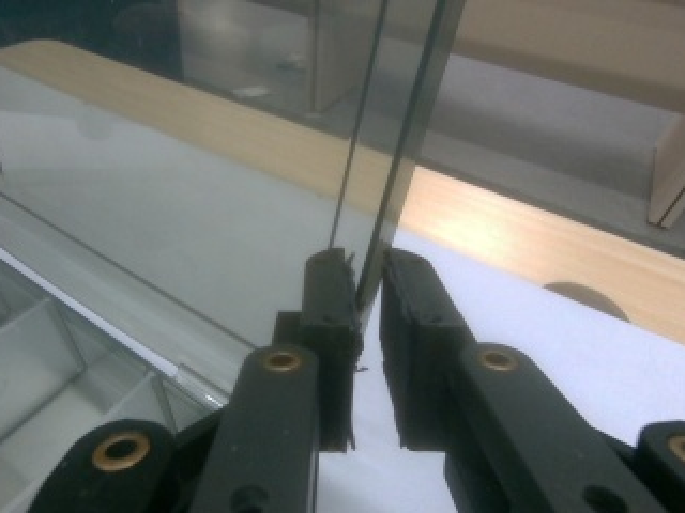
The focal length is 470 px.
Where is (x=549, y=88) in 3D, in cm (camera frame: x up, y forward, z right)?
(75.6, 212.7, 92.8)

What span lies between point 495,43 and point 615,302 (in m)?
1.298

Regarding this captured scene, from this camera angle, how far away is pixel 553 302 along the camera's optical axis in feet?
0.741

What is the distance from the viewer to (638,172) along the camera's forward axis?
5.436 ft

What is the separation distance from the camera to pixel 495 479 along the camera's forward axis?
0.189 feet

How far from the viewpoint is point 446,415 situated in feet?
0.251

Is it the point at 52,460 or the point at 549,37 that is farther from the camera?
the point at 549,37

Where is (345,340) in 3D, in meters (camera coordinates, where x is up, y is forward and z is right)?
(-0.014, 0.077, 0.000)

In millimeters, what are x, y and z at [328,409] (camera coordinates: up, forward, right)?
(-26, 79, -2)

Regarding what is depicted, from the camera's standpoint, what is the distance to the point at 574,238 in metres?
0.296

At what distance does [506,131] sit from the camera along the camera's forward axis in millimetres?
1792

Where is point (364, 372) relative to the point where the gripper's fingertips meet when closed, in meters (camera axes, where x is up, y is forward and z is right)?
(-0.041, 0.077, 0.005)

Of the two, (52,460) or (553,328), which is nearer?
(52,460)

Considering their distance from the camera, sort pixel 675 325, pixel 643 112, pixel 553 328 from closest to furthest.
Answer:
pixel 553 328 → pixel 675 325 → pixel 643 112

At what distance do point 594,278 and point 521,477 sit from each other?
9.95 inches

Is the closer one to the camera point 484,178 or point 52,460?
point 52,460

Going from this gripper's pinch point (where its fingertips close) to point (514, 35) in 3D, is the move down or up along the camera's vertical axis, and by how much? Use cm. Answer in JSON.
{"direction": "up", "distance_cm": 62.4}

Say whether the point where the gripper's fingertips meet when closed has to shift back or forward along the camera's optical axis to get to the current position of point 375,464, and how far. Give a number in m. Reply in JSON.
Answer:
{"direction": "forward", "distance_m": 0.050}

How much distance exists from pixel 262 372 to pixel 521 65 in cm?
150.4

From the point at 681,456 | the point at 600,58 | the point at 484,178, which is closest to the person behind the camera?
the point at 681,456

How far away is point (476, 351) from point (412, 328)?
0.011m

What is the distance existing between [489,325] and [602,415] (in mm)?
55

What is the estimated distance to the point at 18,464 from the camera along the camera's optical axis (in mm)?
149

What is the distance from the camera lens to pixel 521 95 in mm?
2056

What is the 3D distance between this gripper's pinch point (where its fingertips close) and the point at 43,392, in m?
0.127

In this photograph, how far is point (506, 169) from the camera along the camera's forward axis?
1.587 m

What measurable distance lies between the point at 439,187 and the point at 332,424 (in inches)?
10.58
